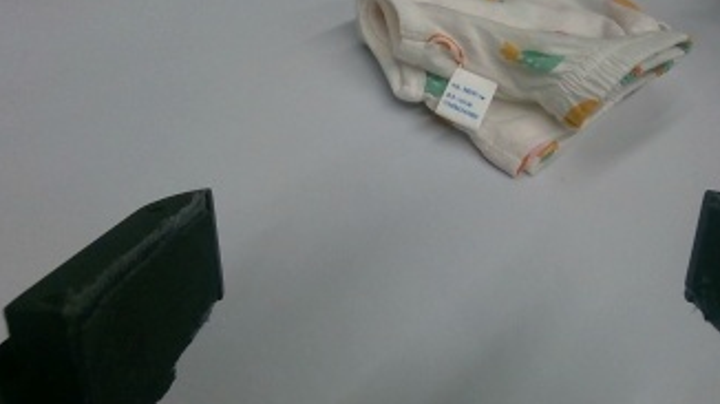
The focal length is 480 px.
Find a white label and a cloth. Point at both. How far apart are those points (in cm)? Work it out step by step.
White label: at (467, 93), depth ≈ 21.6 cm
Cloth: at (440, 20), depth ≈ 22.2 cm
Gap across the image ≈ 3.7 cm
Depth gap = 22.2 - 21.6 = 0.6 cm
Distance = √(gap across the image² + depth gap²) = √(3.7² + 0.6²) = 3.7 cm
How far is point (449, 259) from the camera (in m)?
0.173
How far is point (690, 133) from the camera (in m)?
0.247
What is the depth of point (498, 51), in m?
0.217
